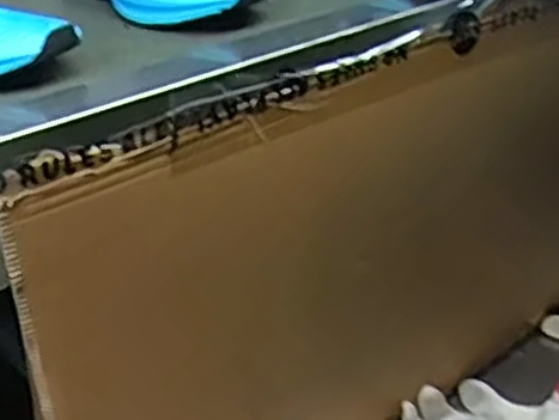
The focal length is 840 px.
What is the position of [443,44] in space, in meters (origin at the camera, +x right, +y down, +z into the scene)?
(0.131, -0.132, 0.680)

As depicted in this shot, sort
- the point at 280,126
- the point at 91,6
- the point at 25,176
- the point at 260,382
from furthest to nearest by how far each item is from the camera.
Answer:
the point at 260,382 → the point at 91,6 → the point at 280,126 → the point at 25,176

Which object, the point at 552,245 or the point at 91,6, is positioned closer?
the point at 91,6

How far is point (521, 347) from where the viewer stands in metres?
0.984

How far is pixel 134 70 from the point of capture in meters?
0.578

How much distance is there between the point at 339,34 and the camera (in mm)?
608

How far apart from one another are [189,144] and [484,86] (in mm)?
367

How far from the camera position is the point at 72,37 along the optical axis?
523 millimetres

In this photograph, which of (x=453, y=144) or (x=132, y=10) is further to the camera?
(x=453, y=144)

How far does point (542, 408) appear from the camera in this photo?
84.4cm

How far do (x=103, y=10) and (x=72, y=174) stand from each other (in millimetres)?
218

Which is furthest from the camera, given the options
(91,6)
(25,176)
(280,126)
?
(91,6)

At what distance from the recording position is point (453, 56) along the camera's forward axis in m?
0.694

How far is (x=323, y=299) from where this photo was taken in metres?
0.897

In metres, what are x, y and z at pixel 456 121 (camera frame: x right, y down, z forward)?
(0.171, -0.086, 0.828)

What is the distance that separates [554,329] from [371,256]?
237 mm

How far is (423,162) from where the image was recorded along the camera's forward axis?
0.864 m

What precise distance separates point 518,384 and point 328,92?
0.475 m

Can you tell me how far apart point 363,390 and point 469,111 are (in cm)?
28.6

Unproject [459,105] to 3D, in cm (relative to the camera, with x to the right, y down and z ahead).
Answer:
(16.9, -9.9, 80.7)

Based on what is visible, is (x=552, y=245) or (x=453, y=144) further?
(x=552, y=245)

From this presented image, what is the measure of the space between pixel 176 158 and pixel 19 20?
0.534 feet

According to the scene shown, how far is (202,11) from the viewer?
0.598 metres
